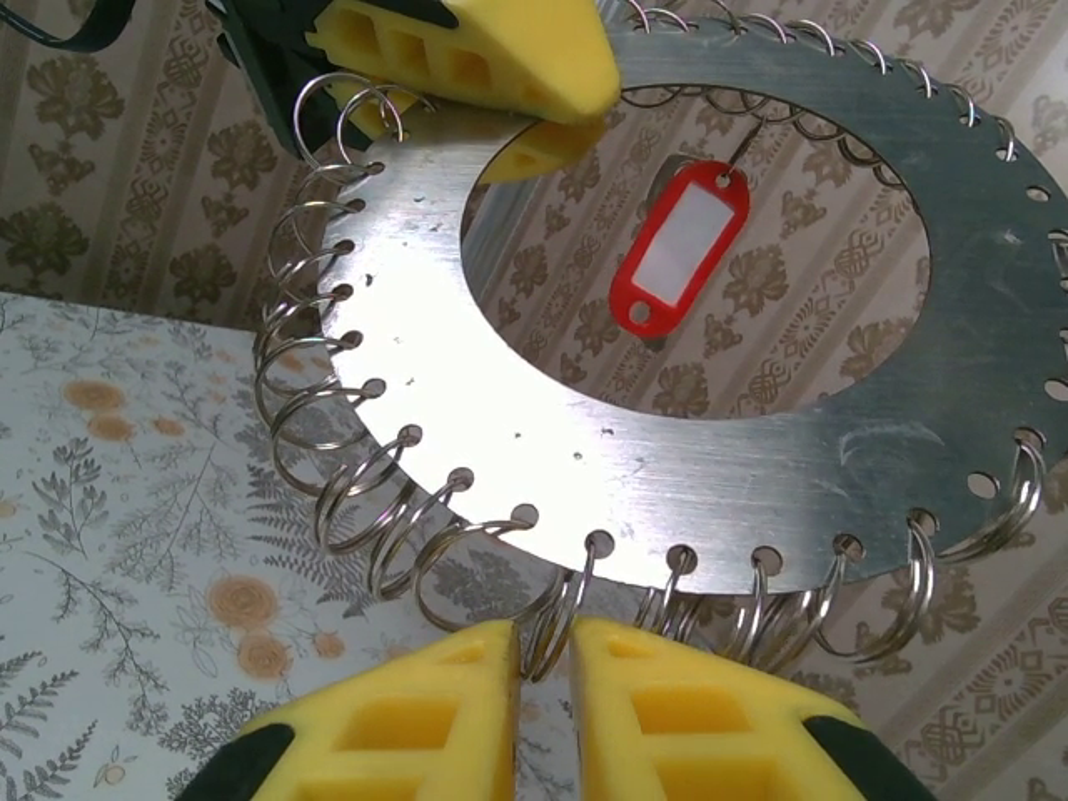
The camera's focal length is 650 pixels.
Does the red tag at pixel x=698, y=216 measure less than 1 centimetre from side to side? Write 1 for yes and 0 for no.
0

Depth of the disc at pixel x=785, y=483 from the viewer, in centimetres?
9.3 centimetres

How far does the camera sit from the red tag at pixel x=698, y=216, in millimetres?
156 millimetres

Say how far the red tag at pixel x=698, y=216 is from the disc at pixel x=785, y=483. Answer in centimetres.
8.4 centimetres

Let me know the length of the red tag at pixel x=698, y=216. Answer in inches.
1.9 inches

